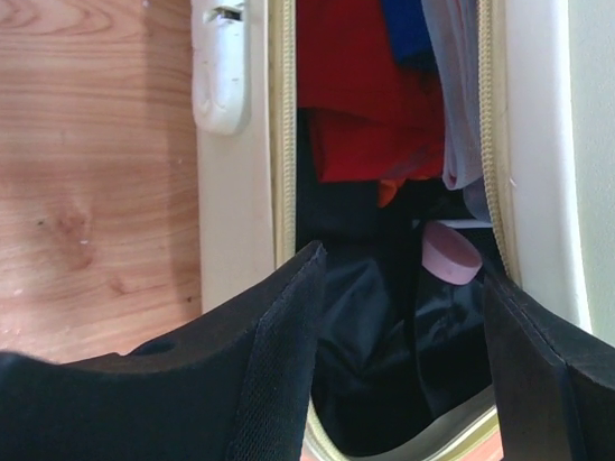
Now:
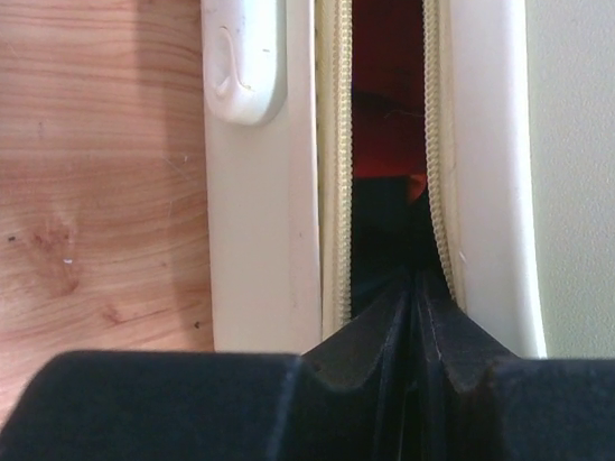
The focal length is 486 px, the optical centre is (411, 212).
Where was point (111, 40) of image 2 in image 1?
[120, 67]
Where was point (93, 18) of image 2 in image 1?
[105, 50]
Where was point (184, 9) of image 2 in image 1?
[178, 40]
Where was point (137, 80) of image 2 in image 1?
[141, 98]
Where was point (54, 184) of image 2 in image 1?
[73, 181]
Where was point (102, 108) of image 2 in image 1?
[111, 120]
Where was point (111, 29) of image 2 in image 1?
[120, 58]
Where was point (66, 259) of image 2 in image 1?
[83, 240]
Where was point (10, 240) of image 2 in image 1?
[39, 224]
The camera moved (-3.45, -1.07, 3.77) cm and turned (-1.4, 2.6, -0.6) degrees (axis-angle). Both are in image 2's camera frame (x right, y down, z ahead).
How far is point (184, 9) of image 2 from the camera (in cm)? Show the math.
In image 1: (178, 40)
Lens distortion: small
With the camera's turn undone = (178, 40) rotated by (1.4, -2.6, 0.6) degrees = (150, 20)
Shift in x = 150 - 184 = -34 px
Pixels from centre = 150 - 411 = -261 px
Depth = (focal length · move right - pixels from centre · move ahead) / shift = (486 · (-3.45) - (-261) · 3.77) / (-34) = (-1676.7 - (-983.97)) / (-34) = -692.73 / (-34) = 20.4 cm
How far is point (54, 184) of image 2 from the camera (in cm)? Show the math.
In image 1: (73, 181)
Lens distortion: too large to triangulate
Depth ≈ 16.8 cm
